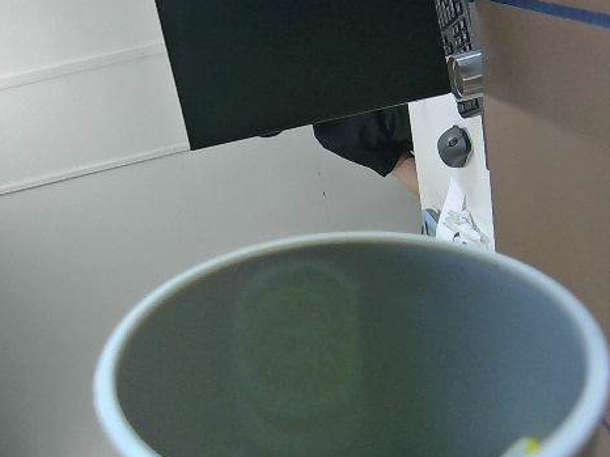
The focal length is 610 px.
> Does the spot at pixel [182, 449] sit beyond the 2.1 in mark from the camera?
Yes.
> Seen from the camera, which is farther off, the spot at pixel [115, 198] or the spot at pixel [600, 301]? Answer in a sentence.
Between the spot at pixel [115, 198] and the spot at pixel [600, 301], the greater distance from the camera belongs to the spot at pixel [115, 198].
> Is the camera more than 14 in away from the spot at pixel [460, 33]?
Yes.
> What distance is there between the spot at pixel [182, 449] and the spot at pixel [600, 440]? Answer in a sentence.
As the crow flies, the spot at pixel [182, 449] to the spot at pixel [600, 440] is 25.3 in.
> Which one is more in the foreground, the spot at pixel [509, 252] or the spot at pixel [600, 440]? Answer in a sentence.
For the spot at pixel [509, 252] versus the spot at pixel [600, 440], closer to the camera is the spot at pixel [600, 440].
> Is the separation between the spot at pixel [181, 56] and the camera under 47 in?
Yes.
